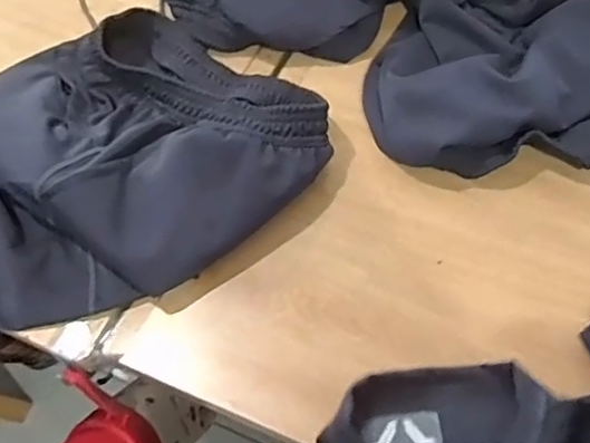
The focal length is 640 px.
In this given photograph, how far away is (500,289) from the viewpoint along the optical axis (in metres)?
0.510

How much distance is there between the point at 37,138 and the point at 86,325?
157 millimetres

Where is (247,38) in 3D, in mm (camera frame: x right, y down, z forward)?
(-46, -185, 637)

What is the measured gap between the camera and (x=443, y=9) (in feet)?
2.014

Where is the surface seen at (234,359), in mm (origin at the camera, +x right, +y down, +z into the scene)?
(-44, 106, 511)

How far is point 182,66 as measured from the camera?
0.626 m

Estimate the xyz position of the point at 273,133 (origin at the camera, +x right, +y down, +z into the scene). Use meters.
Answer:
(-0.016, -0.076, 0.541)

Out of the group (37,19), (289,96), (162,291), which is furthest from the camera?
(37,19)

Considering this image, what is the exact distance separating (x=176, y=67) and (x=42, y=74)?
123mm

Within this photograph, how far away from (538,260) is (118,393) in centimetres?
42.7

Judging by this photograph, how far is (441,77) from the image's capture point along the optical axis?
54.7cm

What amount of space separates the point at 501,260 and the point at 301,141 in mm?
196

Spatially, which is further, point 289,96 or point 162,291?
point 289,96

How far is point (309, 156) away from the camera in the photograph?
1.767 ft

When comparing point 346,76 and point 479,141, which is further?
point 346,76

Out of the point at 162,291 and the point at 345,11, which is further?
the point at 345,11

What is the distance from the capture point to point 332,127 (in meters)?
0.599

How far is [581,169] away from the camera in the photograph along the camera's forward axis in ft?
1.808

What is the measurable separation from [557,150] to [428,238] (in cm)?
14.2

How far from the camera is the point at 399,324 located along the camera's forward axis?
20.01 inches

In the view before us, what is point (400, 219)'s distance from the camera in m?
0.549

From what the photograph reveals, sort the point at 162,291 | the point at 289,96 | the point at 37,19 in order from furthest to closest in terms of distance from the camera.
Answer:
the point at 37,19
the point at 289,96
the point at 162,291

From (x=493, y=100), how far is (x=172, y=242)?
0.294 metres
